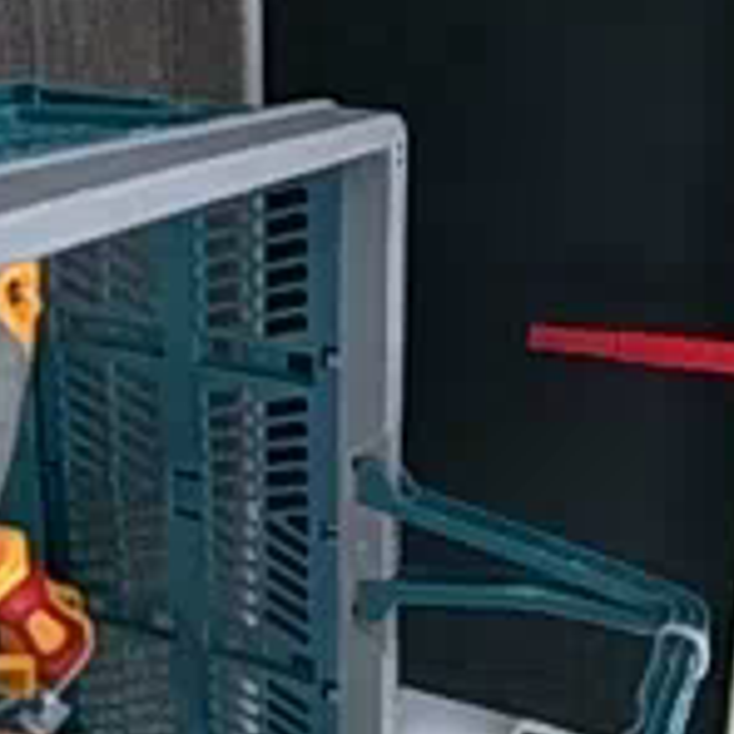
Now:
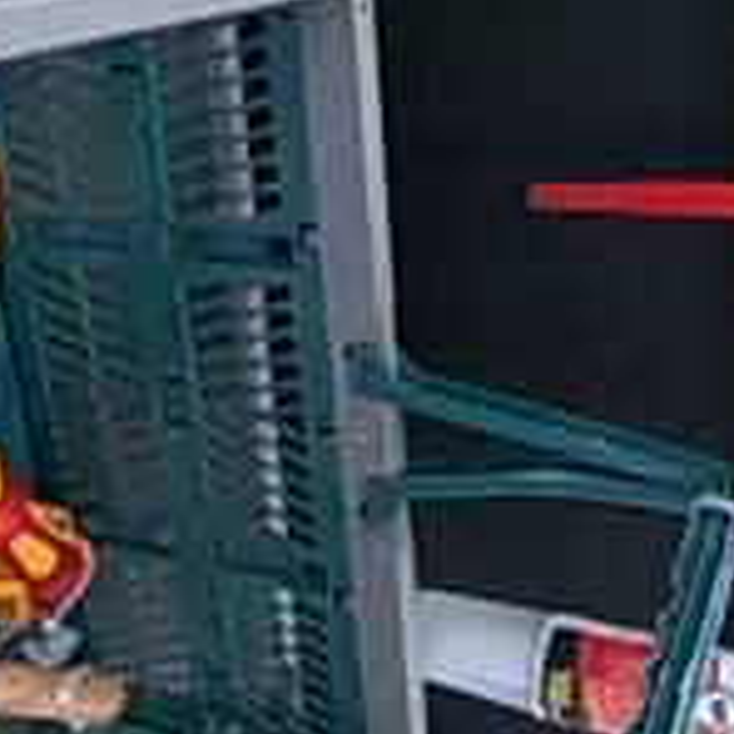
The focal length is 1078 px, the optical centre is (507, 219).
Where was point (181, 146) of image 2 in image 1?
[219, 265]
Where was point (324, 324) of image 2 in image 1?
[336, 437]
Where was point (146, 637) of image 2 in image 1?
[134, 715]
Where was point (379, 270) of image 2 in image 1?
[391, 392]
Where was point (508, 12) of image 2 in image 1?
[518, 151]
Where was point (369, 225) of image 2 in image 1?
[386, 352]
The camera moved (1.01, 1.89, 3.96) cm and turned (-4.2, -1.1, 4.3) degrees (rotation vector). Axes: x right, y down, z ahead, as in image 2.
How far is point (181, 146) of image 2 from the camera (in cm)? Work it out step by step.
Match in image 1: (219, 265)
Lens distortion: small
With the camera's turn undone = (219, 265) rotated by (4.2, 1.1, -4.3) degrees = (243, 207)
Shift in x = 243 - 181 = 62 px
Pixels from centre = 243 - 507 = -264 px
Depth = (focal length · move right - pixels from centre · move ahead) / shift = (1078 · 1.01 - (-264) · 3.96) / 62 = (1088.78 - (-1045.44)) / 62 = 2134.22 / 62 = 34.4 cm
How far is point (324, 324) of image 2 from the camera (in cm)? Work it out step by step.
Match in image 1: (336, 437)
Lens distortion: small
With the camera's turn undone = (336, 437) rotated by (4.2, 1.1, -4.3) degrees = (373, 367)
Shift in x = 373 - 324 = 49 px
Pixels from centre = 373 - 507 = -134 px
Depth = (focal length · move right - pixels from centre · move ahead) / shift = (1078 · 1.01 - (-134) · 3.96) / 49 = (1088.78 - (-530.64)) / 49 = 1619.42 / 49 = 33.0 cm
